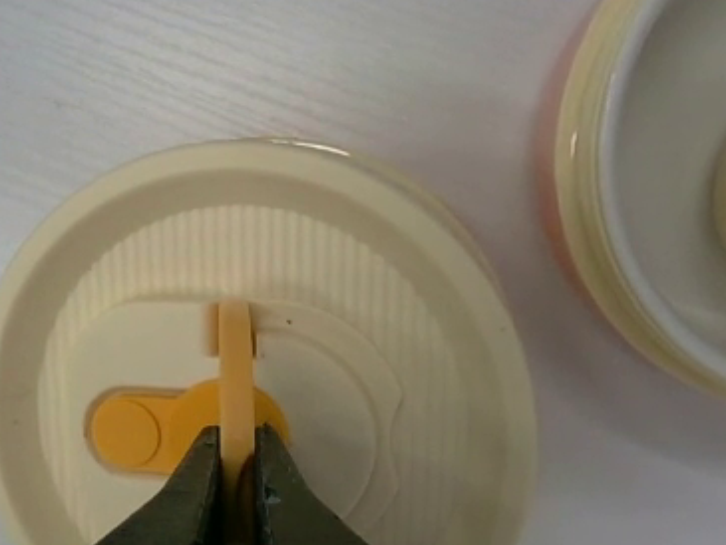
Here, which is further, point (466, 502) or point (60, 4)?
point (60, 4)

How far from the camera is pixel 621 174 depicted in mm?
199

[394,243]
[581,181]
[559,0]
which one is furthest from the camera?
[559,0]

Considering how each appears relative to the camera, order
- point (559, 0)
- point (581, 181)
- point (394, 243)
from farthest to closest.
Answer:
point (559, 0)
point (581, 181)
point (394, 243)

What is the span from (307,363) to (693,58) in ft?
0.402

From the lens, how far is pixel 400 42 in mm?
214

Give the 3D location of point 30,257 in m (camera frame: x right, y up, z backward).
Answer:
(-0.065, 0.003, -0.148)

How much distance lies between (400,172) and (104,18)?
92 millimetres

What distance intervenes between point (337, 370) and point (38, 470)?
6.8 centimetres

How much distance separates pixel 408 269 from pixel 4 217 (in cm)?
13.5

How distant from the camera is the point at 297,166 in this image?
144 mm

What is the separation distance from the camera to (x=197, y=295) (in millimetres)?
152

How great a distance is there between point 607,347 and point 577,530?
0.054m

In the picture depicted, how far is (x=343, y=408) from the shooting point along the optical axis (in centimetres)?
15.1

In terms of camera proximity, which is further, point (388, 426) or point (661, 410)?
point (661, 410)

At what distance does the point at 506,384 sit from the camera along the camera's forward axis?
5.90 inches

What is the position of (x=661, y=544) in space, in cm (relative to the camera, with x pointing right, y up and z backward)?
(8.4, -7.7, -22.7)

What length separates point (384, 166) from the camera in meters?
0.217

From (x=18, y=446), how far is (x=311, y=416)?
2.48 inches

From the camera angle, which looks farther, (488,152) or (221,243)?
(488,152)

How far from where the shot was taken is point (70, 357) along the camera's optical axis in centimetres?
15.2

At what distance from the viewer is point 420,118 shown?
0.710ft

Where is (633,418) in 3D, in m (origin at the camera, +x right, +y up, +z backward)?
(0.074, -0.041, -0.223)
